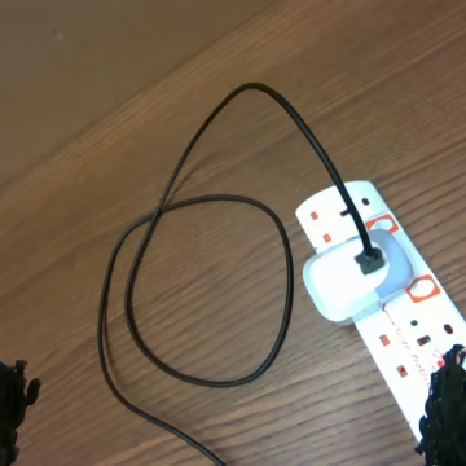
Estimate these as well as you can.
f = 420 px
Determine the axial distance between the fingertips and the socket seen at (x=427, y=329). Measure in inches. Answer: 6.2 in
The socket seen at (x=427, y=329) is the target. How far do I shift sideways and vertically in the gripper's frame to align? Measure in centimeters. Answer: right 13.3 cm; down 10.6 cm
